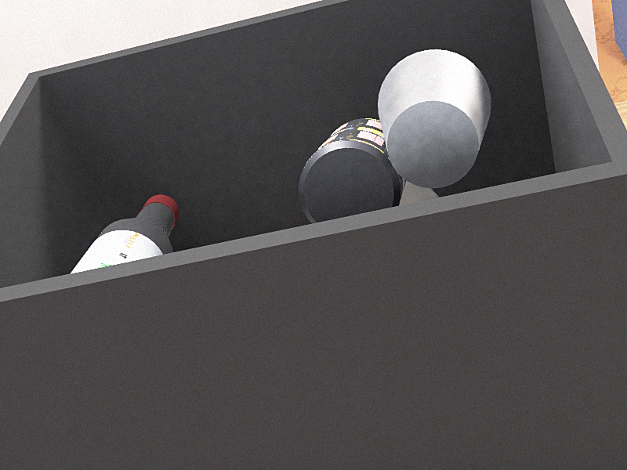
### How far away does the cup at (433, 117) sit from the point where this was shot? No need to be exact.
56 cm

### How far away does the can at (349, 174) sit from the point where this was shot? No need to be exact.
61 cm

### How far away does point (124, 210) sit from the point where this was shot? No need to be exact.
81 cm

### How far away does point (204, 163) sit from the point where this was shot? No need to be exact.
78 cm

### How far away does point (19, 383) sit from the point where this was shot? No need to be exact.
53 cm

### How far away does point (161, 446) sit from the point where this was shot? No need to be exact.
56 cm

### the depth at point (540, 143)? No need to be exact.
76 cm

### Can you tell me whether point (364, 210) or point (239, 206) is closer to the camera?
point (364, 210)

